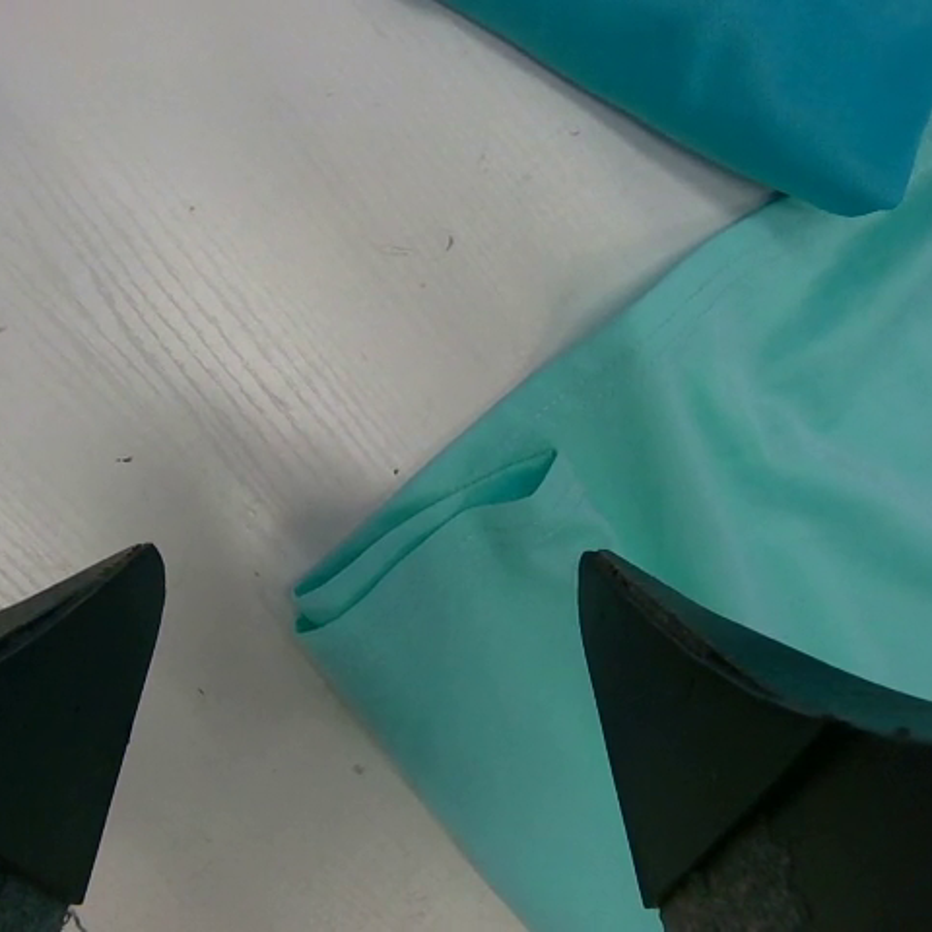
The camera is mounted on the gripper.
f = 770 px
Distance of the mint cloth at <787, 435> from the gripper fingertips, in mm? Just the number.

180

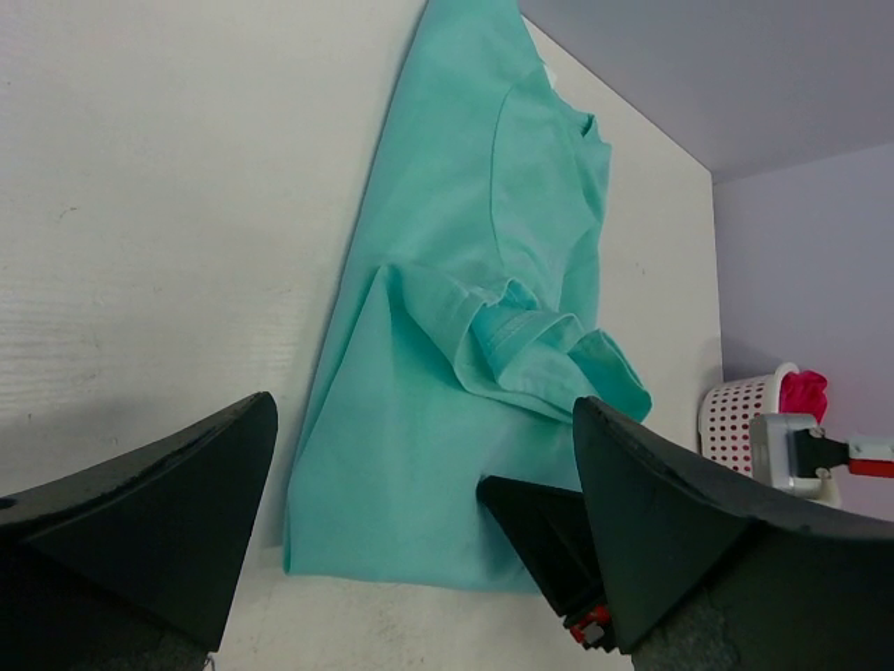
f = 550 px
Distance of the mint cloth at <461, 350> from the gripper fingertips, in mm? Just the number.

125

